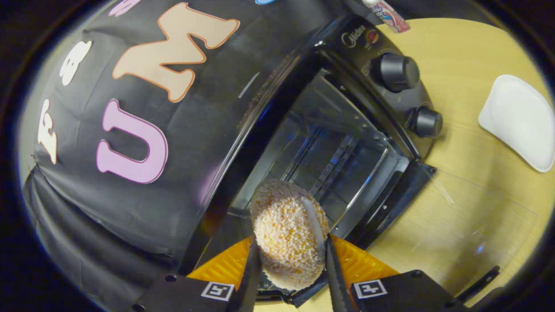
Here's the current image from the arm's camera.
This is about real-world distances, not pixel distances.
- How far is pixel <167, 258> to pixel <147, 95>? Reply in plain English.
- Approximately 783 mm.
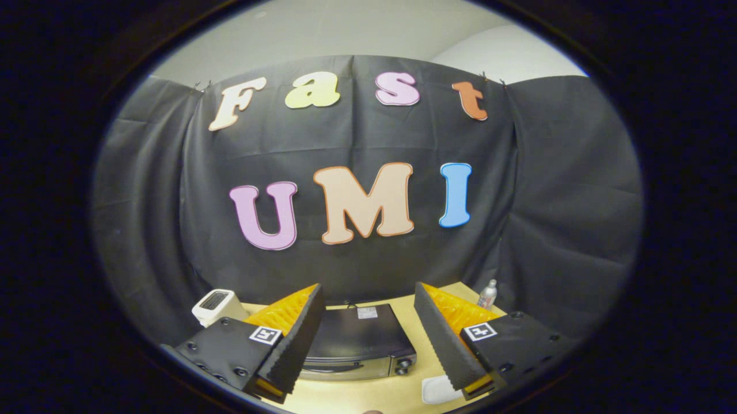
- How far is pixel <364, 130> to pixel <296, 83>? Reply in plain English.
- Approximately 432 mm.
